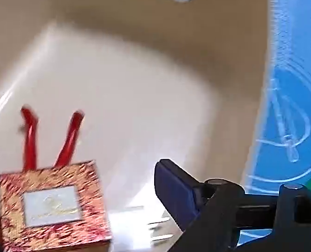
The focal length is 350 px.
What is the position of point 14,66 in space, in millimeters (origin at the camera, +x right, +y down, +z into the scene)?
(-125, -52, 289)

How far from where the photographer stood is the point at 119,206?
24.9cm

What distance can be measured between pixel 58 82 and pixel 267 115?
194 mm

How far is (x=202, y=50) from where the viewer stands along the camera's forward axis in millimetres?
311

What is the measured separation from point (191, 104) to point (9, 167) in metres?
0.162

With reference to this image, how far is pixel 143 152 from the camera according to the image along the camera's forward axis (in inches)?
10.81

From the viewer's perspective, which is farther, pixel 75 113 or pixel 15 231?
pixel 75 113

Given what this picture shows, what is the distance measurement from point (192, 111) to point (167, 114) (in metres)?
0.023

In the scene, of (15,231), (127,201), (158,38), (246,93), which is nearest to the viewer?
(15,231)

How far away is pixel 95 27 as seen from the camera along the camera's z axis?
0.328 metres

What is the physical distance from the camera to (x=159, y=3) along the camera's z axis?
0.297m

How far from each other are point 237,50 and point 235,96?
0.044m

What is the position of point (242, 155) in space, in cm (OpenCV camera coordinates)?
(4.4, 1.5, 16.9)

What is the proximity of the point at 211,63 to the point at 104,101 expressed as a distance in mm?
103

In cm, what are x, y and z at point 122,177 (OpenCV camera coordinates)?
(-2.4, 3.9, 26.1)

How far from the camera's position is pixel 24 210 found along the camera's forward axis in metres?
0.180

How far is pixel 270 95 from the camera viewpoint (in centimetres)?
32.7

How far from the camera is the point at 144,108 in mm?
297

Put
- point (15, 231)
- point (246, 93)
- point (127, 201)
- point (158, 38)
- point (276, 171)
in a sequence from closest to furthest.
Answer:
point (15, 231) < point (246, 93) < point (127, 201) < point (276, 171) < point (158, 38)

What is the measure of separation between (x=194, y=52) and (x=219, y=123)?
0.076 metres

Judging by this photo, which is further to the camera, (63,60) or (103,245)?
(63,60)

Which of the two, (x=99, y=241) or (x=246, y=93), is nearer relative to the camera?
(x=99, y=241)

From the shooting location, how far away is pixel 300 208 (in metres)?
0.090
